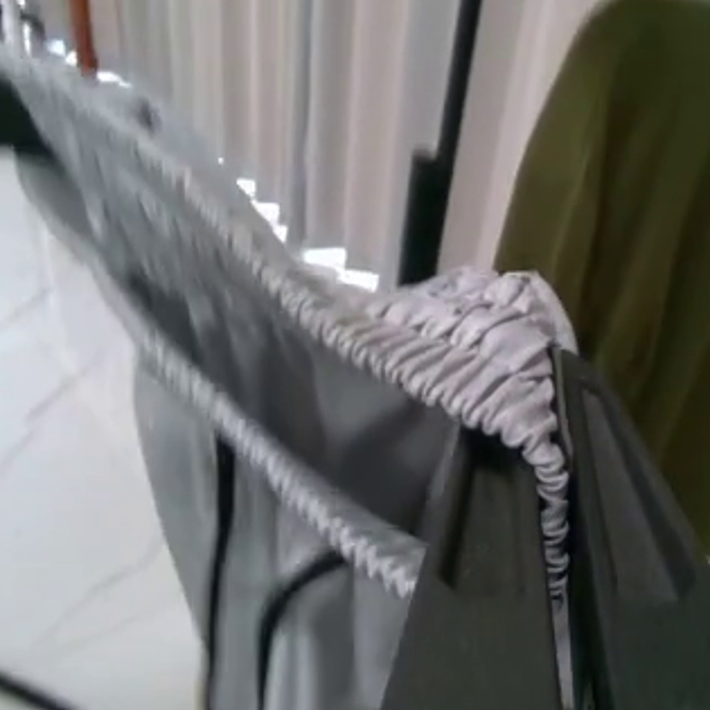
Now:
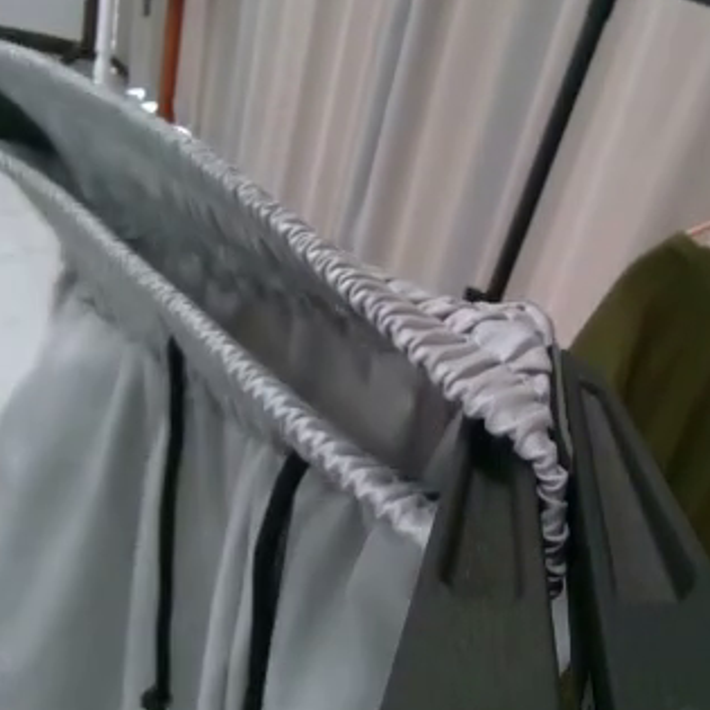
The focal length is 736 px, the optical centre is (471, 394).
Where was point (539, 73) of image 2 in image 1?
out of view
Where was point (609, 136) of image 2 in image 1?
out of view
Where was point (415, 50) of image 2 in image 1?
out of view
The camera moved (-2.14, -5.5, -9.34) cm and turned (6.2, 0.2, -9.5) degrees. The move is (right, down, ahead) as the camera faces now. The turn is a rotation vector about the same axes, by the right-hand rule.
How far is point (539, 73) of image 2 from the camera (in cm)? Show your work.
Match in image 1: out of view, so can't triangulate
Depth ≈ 155.9 cm
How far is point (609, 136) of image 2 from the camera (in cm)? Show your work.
Match in image 1: out of view, so can't triangulate
Depth ≈ 146.9 cm
